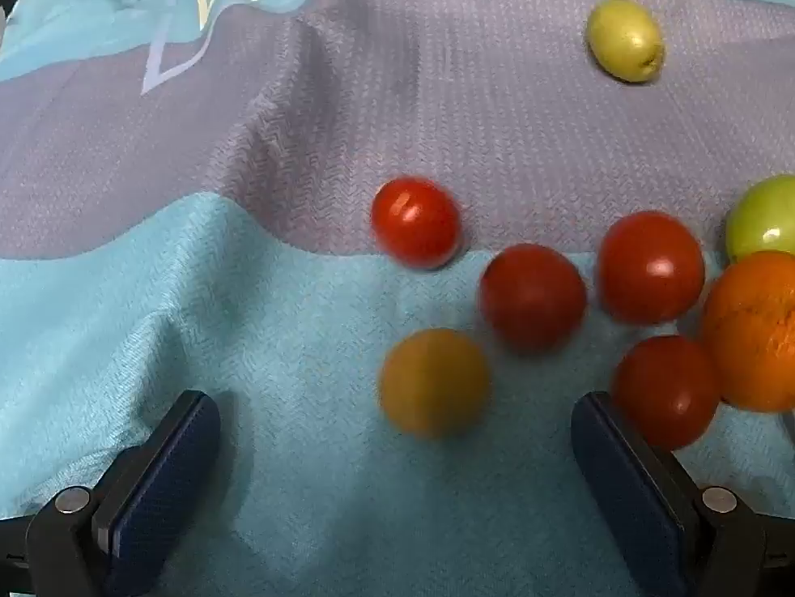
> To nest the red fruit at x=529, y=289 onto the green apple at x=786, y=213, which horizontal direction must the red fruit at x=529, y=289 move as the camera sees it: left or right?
right
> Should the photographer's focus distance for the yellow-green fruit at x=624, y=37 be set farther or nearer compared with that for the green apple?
farther
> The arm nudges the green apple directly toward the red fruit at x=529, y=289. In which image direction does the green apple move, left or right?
left
